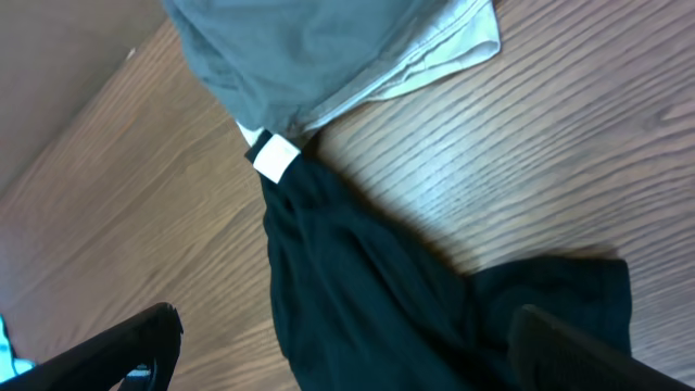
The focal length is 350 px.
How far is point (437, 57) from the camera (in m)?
0.29
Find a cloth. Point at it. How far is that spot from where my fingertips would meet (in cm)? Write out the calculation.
Where the fingertips would meet: pixel (343, 323), depth ≈ 9.5 cm
Cloth: pixel (392, 325), depth ≈ 29.1 cm
Ahead = object depth - fingertip depth = 29.1 - 9.5 = 19.6 cm
Right of the fingertips ≈ 4.0 cm
Down from the fingertips ≈ 7.4 cm
Distance = sqrt(ahead^2 + right^2 + down^2) = sqrt(19.6^2 + 4.0^2 + 7.4^2) = 21.3 cm
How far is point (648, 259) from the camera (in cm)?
25.4
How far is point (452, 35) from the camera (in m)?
0.28
